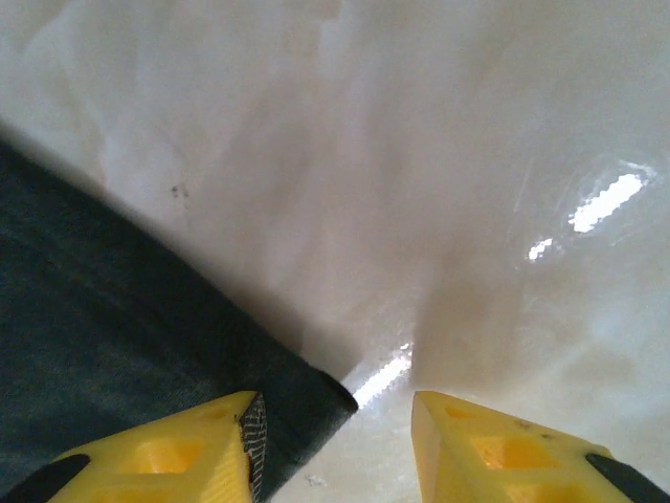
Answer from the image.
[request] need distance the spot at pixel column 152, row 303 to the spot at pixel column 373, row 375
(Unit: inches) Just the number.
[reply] 2.2
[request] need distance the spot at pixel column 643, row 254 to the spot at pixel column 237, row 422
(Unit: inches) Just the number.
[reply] 3.3
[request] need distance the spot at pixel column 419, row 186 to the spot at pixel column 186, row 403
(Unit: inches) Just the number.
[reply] 3.1
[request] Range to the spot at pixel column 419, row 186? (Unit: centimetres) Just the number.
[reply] 7.9
